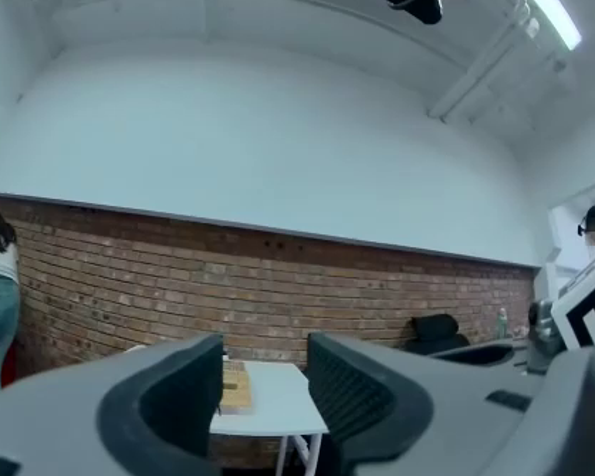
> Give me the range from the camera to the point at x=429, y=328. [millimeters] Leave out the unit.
1142
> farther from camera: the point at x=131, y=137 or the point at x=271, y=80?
point at x=271, y=80
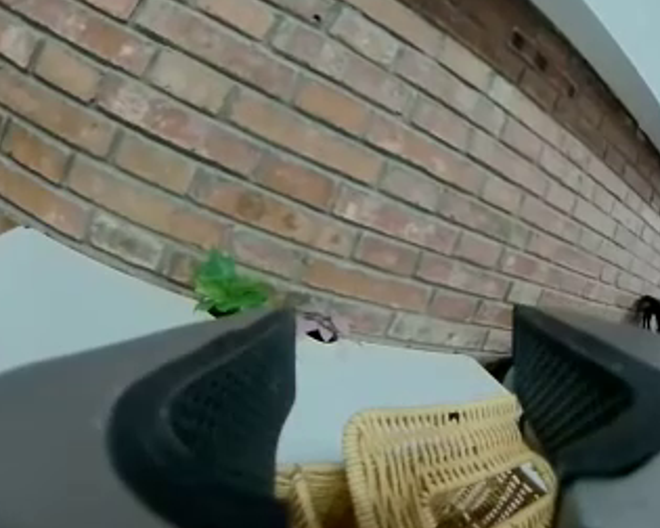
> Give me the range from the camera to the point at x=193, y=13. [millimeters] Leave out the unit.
322
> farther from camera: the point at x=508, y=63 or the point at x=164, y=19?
point at x=508, y=63
